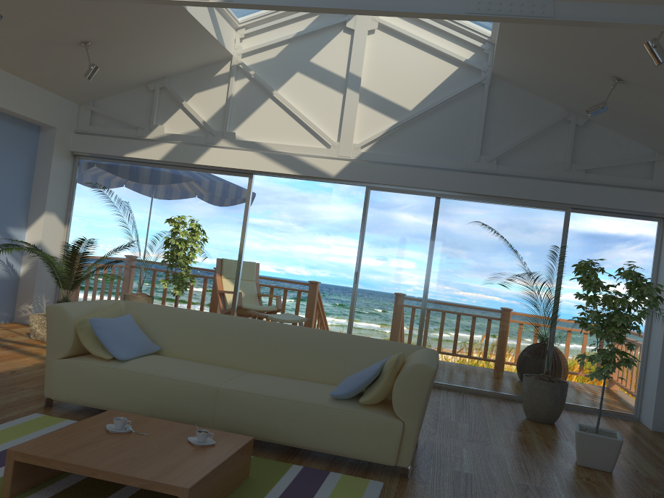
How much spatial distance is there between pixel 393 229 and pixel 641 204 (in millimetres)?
2389

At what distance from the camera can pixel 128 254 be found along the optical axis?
734 centimetres

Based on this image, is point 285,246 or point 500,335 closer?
point 500,335

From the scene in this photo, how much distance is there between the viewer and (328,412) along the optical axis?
3592 millimetres

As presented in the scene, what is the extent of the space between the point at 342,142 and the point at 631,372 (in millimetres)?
3684

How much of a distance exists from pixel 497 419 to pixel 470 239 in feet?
6.26

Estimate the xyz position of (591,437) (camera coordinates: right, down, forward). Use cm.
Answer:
(171, 124, 425)

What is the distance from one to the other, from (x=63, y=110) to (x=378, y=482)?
572 cm

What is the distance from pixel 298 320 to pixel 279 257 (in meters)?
5.99

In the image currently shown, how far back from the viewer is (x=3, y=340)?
19.6ft

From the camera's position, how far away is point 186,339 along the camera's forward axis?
4.46m

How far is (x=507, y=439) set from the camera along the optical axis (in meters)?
4.76

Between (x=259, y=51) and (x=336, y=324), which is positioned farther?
(x=336, y=324)

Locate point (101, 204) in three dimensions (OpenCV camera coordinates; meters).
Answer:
(-2.68, -0.51, 7.43)

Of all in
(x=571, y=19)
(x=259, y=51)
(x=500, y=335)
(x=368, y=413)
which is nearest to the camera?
(x=571, y=19)

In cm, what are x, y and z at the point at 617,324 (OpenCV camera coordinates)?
(186, 49, 421)

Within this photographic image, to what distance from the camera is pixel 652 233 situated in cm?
628

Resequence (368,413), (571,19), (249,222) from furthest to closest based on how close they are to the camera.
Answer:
(249,222)
(368,413)
(571,19)

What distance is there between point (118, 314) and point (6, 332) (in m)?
2.76

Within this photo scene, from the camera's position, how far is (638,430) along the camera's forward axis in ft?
18.9

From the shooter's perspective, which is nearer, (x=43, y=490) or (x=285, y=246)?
(x=43, y=490)

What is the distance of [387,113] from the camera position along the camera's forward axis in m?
6.81

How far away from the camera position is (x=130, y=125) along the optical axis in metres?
7.38
